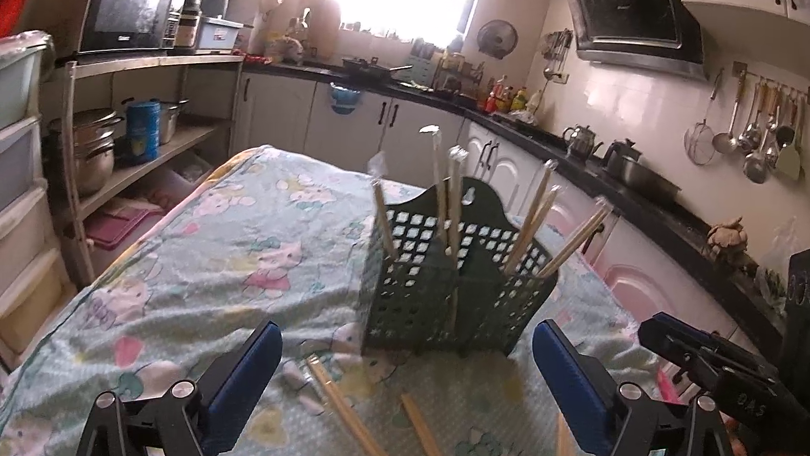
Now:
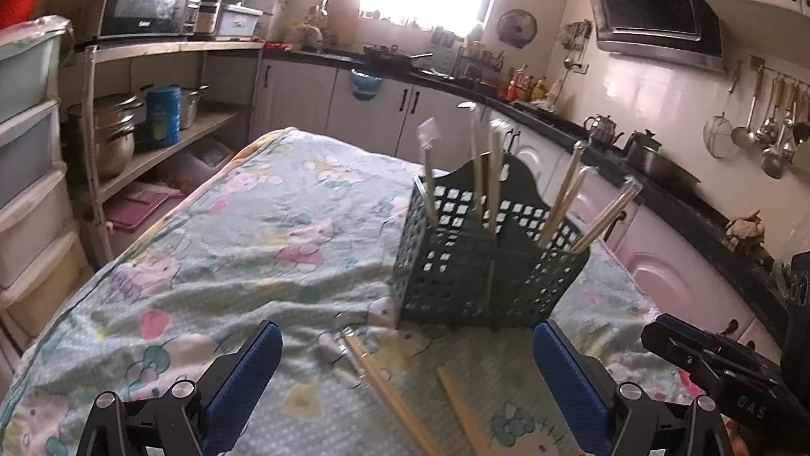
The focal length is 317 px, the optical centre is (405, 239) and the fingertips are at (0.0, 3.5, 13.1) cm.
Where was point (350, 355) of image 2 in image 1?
[315, 382]
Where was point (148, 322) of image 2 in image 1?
[122, 349]
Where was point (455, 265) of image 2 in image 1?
[417, 293]
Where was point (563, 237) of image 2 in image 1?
[532, 260]
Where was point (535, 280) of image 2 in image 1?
[502, 305]
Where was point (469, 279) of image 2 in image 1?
[433, 306]
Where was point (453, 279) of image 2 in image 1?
[415, 307]
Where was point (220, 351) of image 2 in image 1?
[190, 378]
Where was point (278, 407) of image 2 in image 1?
[246, 434]
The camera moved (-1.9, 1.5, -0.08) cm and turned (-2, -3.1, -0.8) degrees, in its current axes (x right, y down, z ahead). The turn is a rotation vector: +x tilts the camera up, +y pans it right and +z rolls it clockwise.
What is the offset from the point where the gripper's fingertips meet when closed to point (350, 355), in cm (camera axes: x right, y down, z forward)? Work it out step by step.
Same point in image 1: (315, 382)
Lens distortion: too large to triangulate
Depth by eye ≈ 24.4 cm
Right of the camera ≈ -4.4 cm
Down from the camera ≈ 9.4 cm
Offset = (right, down, depth) − fingertips = (-4.4, 9.4, 24.4) − (0.0, 3.5, 13.1) = (-4.4, 5.9, 11.3) cm
Would closing now pinch that exact spot? no
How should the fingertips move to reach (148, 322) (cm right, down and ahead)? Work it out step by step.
Same point in image 1: (122, 349)
Lens distortion: too large to triangulate
Depth by eye ≈ 19.5 cm
Right of the camera ≈ -21.7 cm
Down from the camera ≈ 7.0 cm
Offset = (right, down, depth) − fingertips = (-21.7, 7.0, 19.5) − (0.0, 3.5, 13.1) = (-21.7, 3.5, 6.4) cm
Would closing now pinch that exact spot? no
